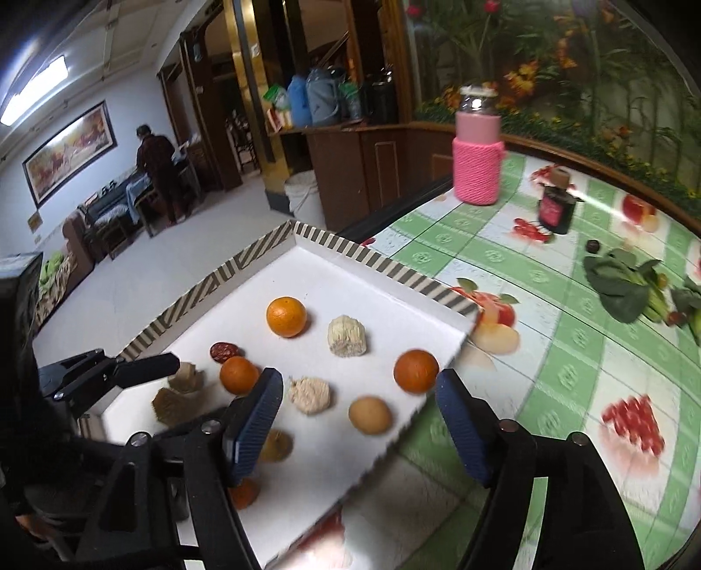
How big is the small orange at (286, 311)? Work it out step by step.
True size ≈ 3.4 cm
Edge pixels: (286, 297), (286, 337)
Size in pixels = 337 − 297 = 40 px
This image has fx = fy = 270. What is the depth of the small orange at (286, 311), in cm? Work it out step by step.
Depth = focal length × true size ÷ size in pixels = 270 × 3.4 ÷ 40 = 22.9 cm
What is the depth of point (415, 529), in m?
0.12
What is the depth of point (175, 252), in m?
2.12
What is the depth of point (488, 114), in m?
0.28
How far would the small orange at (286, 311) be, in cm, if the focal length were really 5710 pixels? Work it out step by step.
Depth = focal length × true size ÷ size in pixels = 5710 × 3.4 ÷ 40 = 485.4 cm
